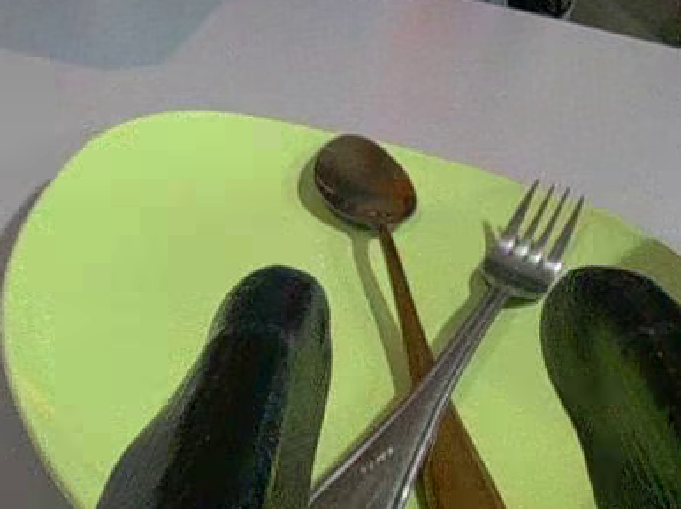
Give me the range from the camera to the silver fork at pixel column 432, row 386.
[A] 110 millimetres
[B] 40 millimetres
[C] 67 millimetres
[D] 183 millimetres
D
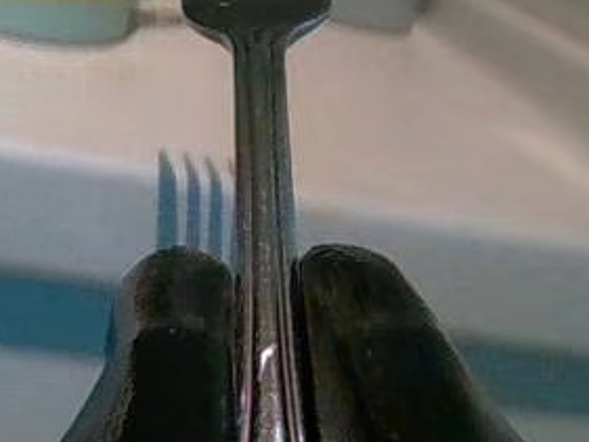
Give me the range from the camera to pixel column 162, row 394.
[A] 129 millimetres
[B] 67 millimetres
B
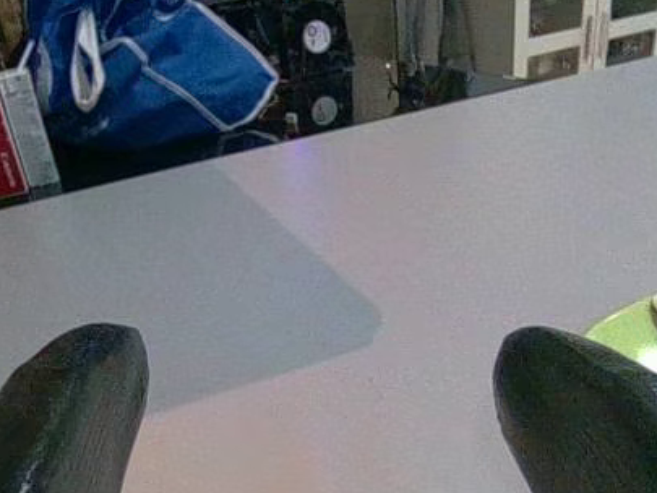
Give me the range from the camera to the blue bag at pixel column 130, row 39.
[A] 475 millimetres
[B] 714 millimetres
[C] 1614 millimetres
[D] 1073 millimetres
B
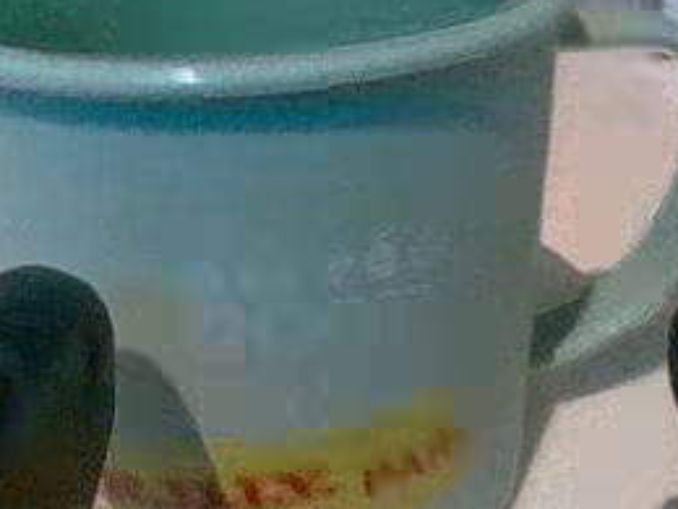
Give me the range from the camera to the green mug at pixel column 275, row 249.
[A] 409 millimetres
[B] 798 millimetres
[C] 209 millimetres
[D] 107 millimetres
D
